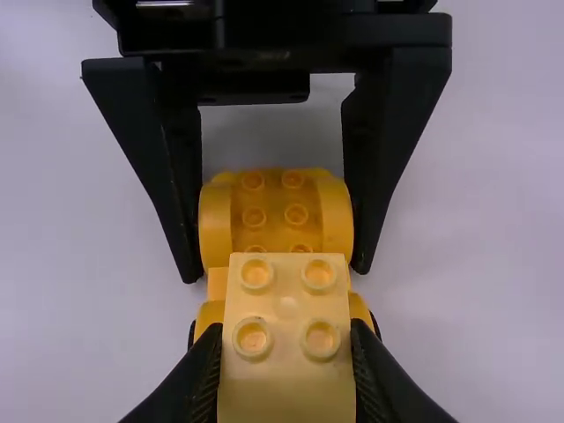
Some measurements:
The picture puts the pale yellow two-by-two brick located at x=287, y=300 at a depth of 8.9 centimeters.
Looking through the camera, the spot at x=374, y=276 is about 14.7 centimeters away.
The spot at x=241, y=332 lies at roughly 8.3 centimeters from the camera.
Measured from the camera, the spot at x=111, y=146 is 17.3 centimeters away.
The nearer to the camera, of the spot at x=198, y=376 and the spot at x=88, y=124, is the spot at x=198, y=376.
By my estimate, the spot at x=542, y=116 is 19.3 centimeters from the camera.
